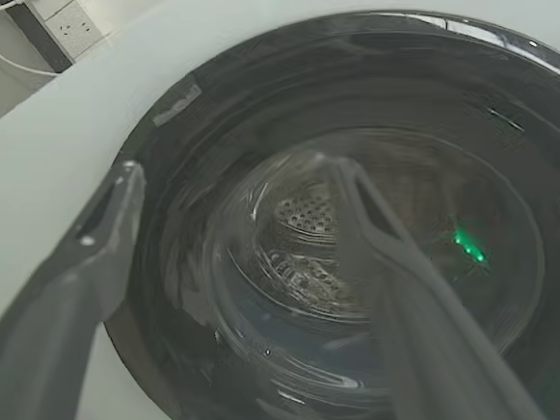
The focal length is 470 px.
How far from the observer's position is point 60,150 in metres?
0.427

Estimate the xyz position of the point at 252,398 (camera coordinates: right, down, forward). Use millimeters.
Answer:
(-31, 198, 526)

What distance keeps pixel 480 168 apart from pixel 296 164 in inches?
5.94

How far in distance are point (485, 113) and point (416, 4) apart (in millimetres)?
96

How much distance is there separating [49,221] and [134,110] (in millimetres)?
160

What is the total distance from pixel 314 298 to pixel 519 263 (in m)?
0.206

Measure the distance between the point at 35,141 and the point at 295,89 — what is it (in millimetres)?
255

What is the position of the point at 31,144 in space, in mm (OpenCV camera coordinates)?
(-236, -61, 427)

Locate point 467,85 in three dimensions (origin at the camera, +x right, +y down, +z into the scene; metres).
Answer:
(0.137, -0.091, 0.344)

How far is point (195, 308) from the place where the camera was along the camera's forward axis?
482 mm

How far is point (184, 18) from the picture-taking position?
360 millimetres

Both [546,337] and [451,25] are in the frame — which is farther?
[546,337]

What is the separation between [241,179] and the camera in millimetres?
406

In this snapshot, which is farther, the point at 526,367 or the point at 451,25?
the point at 526,367

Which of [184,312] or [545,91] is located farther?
[184,312]

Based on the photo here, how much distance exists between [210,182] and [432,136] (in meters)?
0.184

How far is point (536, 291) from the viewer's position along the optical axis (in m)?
0.449

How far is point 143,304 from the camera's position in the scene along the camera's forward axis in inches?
18.08

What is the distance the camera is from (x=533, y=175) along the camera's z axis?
1.268 ft

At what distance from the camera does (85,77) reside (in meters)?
0.391

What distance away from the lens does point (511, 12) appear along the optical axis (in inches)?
13.71
